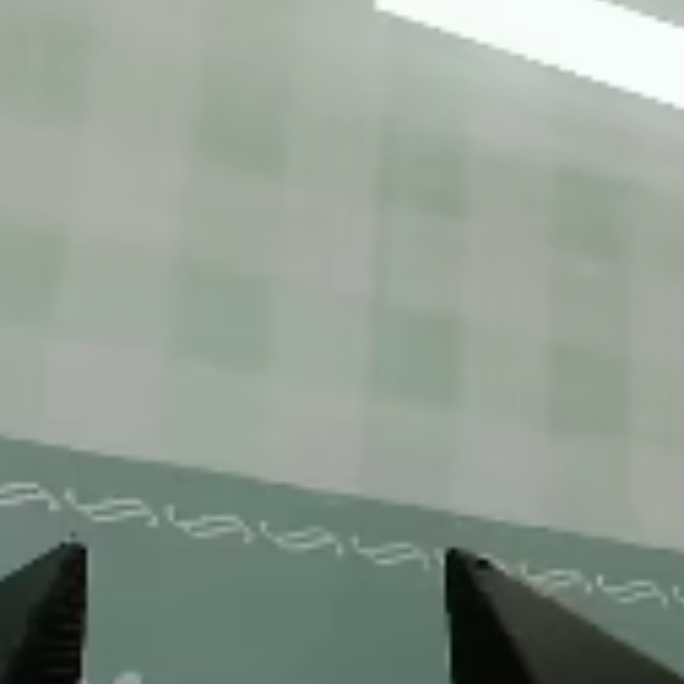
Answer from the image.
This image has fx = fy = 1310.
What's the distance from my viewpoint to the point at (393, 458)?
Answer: 48.1 cm
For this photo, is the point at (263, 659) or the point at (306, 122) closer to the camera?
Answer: the point at (263, 659)
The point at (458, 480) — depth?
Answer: 49.0 cm
